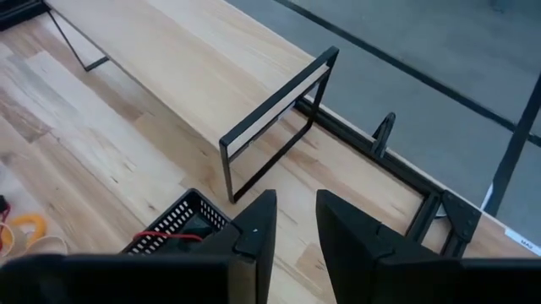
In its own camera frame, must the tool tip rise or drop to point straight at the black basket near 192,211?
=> Down
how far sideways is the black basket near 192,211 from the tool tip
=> Left by 126 mm
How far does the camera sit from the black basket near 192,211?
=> 400 mm
